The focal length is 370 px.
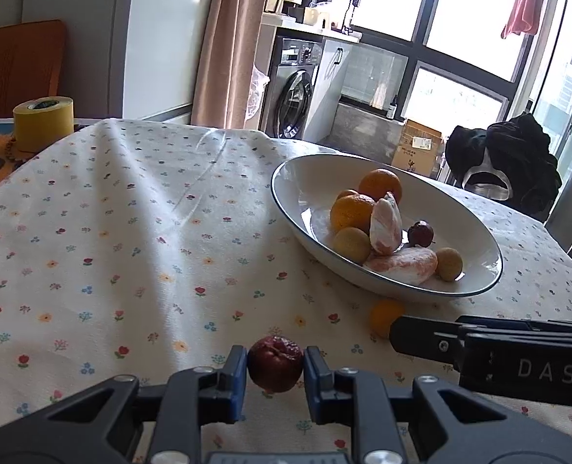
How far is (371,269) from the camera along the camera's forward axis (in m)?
0.250

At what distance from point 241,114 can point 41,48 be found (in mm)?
753

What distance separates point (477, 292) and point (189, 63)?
1085 mm

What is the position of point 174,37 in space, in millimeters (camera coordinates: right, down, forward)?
(-314, -569, 907)

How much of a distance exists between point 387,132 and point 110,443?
2880mm

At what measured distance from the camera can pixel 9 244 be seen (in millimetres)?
210

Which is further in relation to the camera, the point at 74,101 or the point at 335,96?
the point at 335,96

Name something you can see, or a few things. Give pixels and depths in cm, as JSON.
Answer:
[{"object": "dark red fruit", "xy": [275, 364], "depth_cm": 12.6}, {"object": "white bowl", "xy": [310, 177], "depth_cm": 33.7}, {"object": "floral tablecloth", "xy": [125, 236], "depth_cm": 23.8}]

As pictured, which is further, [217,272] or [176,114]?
[176,114]

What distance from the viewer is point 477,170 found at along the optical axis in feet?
3.646

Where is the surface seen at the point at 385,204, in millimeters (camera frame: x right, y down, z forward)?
(67, -20, 240)

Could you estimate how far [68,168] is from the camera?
0.309 m

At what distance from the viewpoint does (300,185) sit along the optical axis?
32.2 centimetres

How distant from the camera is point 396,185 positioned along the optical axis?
1.112 feet

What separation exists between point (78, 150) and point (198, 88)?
2.815 feet

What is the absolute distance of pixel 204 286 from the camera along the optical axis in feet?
0.744

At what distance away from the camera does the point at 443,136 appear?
2505mm

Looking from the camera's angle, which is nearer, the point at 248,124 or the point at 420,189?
the point at 420,189
